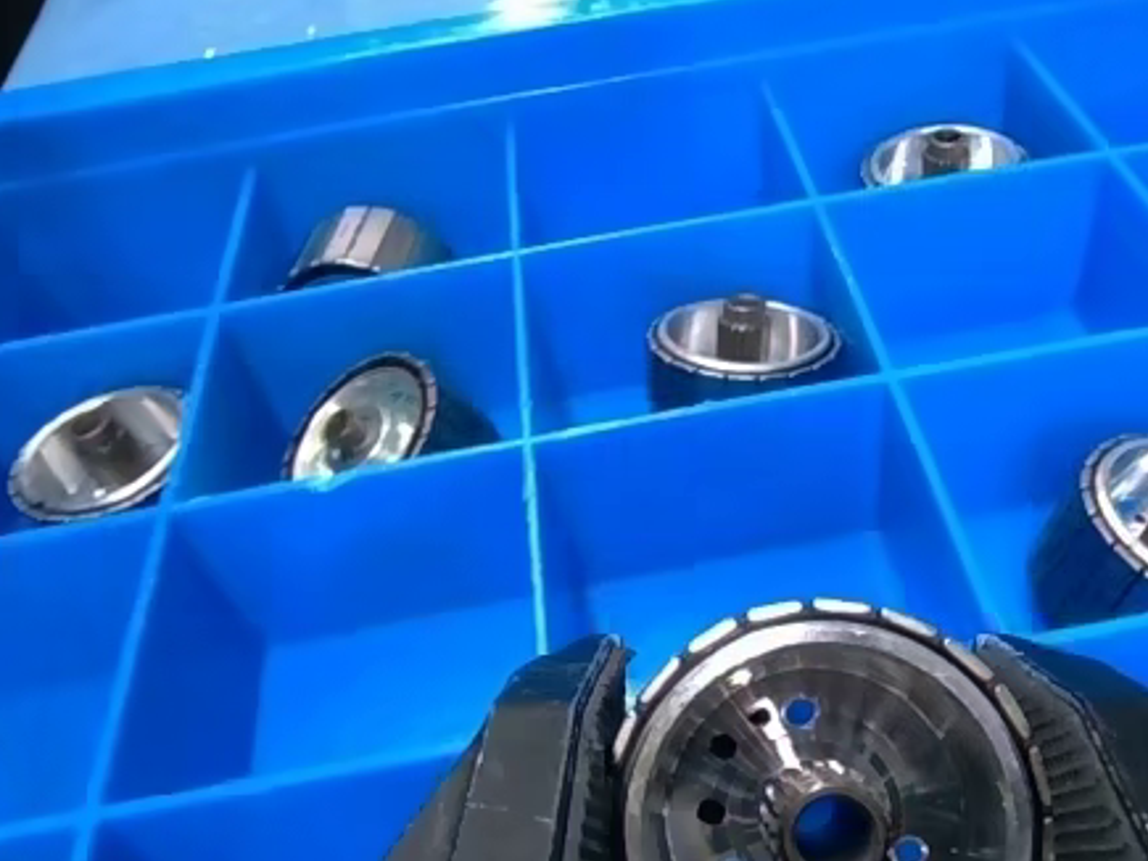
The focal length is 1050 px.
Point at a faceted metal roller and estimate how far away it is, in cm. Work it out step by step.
Pixel: (837, 827)
Endpoints: (620, 836), (1048, 825)
Size in pixels = sqrt((1048 - 620)^2 + (836 - 825)^2) = 428 px
Physical size ≈ 3.3 cm
Distance = focal length * physical size / size in pixels = 1050 * 3.3 / 428 = 8.1 cm
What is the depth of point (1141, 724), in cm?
7.6
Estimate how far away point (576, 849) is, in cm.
6.9
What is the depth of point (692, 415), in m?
0.145
